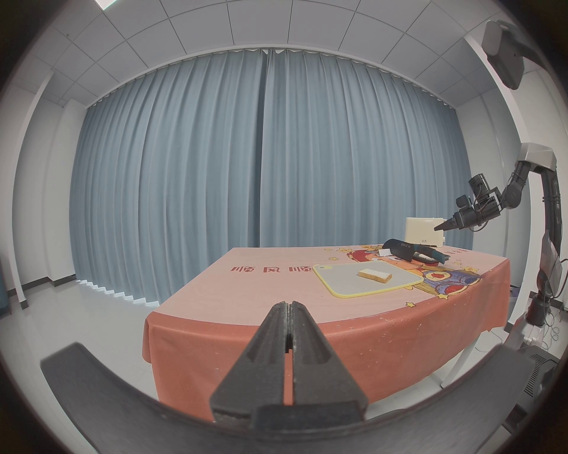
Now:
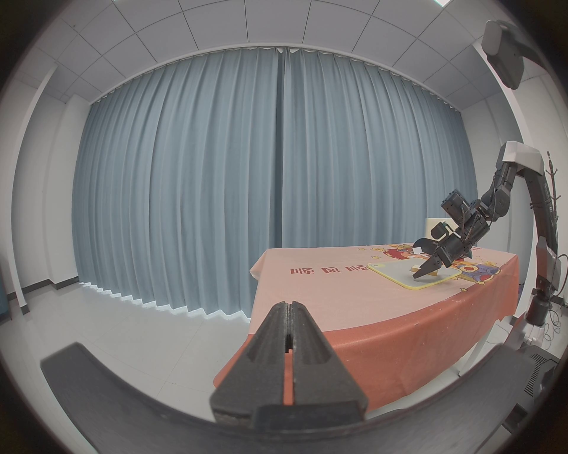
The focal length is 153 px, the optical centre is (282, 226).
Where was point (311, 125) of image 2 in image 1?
[292, 125]
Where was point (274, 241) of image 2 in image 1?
[253, 241]
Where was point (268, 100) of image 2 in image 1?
[250, 102]
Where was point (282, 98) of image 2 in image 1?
[264, 99]
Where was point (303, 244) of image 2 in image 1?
[282, 243]
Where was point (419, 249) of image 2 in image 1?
[387, 251]
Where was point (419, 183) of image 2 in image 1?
[407, 182]
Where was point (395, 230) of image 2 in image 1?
[380, 230]
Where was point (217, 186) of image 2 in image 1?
[200, 187]
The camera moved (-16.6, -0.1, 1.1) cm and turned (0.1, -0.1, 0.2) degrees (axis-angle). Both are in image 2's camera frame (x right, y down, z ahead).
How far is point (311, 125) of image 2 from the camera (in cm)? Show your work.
Match in image 1: (292, 125)
Lens distortion: too large to triangulate
Depth by eye ~ 116.5 cm
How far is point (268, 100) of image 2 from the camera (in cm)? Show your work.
Match in image 1: (250, 102)
Lens distortion: too large to triangulate
Depth by eye ~ 112.4 cm
